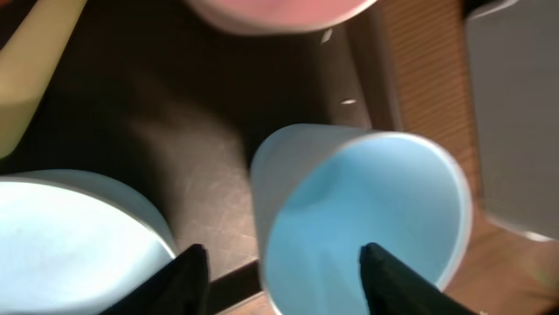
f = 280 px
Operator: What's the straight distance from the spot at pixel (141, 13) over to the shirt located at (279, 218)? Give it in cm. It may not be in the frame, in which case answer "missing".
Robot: missing
Operator: Give a pixel on a light blue cup, and its distance along the optical axis in cm. It may not be in the frame, in which case answer "missing".
Robot: (367, 210), 13.4 centimetres
